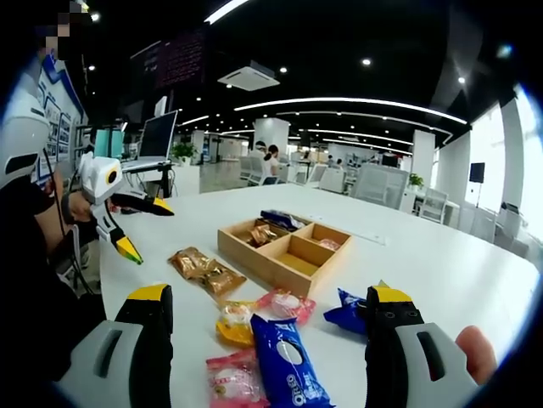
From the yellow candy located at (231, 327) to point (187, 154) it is 2.2 meters.
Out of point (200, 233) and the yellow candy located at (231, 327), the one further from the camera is point (200, 233).
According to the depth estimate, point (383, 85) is 2.3 meters from the camera.
